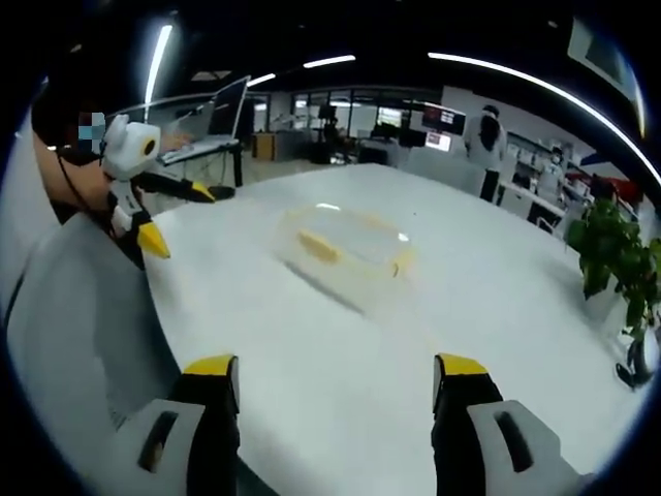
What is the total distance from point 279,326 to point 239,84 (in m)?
0.806

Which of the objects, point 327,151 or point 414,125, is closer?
point 414,125

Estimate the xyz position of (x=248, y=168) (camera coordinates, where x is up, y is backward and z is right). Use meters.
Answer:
(1.686, -3.899, -1.703)

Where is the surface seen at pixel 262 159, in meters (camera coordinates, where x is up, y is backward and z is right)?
(2.100, -4.399, -1.588)

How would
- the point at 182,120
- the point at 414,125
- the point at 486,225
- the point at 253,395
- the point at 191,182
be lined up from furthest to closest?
1. the point at 182,120
2. the point at 414,125
3. the point at 486,225
4. the point at 191,182
5. the point at 253,395

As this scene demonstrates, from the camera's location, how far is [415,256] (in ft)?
1.258

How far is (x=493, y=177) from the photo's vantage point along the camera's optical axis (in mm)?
2070

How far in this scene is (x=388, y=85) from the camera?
3396 mm

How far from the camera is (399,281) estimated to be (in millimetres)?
321

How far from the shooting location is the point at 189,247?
0.348m

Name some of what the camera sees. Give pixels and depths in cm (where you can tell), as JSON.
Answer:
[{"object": "container", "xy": [346, 246]}, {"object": "yellow latch", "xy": [319, 246], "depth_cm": 25.9}, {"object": "plant", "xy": [620, 269]}]

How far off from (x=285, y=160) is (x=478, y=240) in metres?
4.709

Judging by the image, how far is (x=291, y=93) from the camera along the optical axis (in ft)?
14.307

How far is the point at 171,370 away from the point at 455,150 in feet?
12.499

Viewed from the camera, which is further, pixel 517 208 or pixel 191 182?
pixel 517 208

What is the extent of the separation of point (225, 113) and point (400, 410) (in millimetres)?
947

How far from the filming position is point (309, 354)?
0.686 feet

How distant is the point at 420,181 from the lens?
96.0 cm
